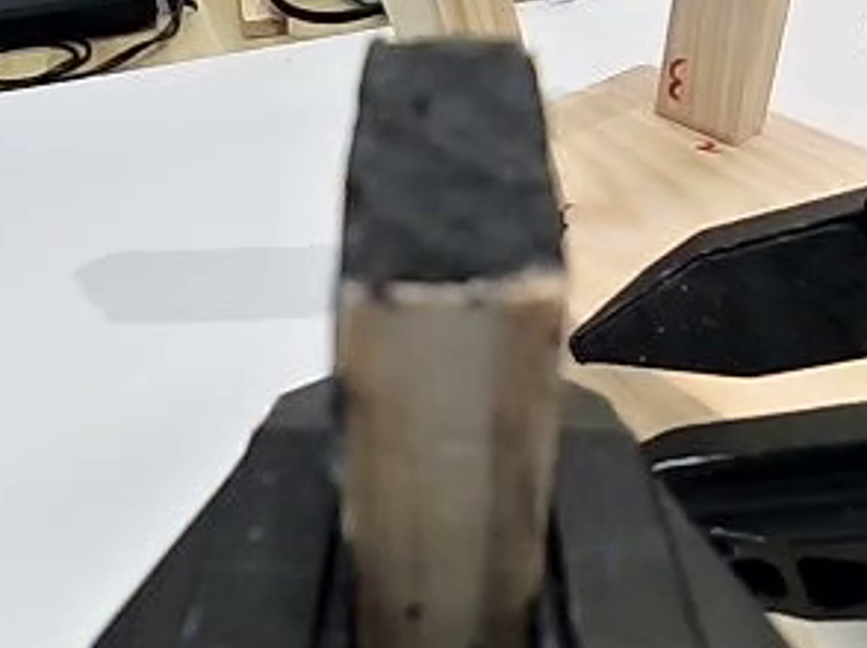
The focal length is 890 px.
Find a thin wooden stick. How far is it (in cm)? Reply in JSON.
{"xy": [455, 225], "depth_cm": 5.2}
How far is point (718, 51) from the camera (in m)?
0.295
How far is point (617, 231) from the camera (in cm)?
26.4
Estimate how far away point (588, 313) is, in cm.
23.7
